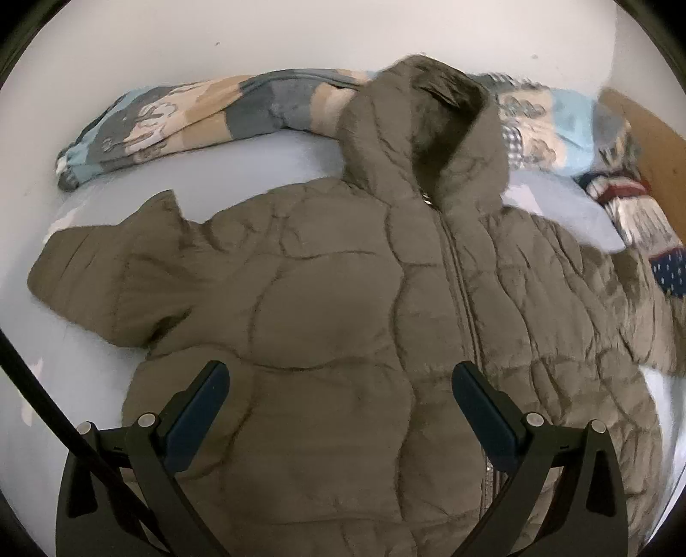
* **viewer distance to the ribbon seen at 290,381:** not in view
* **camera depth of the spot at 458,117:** 0.332 meters
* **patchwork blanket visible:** yes
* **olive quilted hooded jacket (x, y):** 343,279
